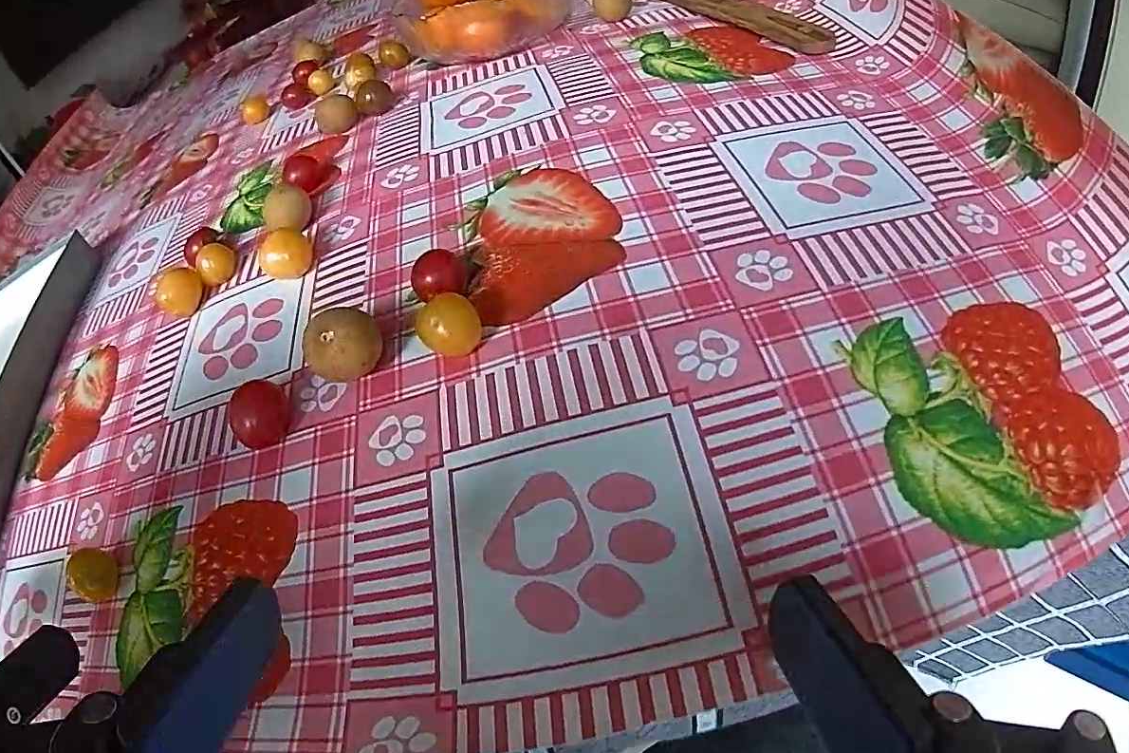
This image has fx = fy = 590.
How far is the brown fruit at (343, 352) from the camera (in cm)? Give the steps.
Physical size ≈ 2.5 cm
Opposite edges: (343, 307), (343, 382)
Apparent size = 382 - 307 = 75 px
Depth = focal length × physical size / apparent size = 590 × 2.5 / 75 = 19.7 cm
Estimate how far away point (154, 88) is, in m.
2.14
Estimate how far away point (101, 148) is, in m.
0.56
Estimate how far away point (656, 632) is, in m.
0.12
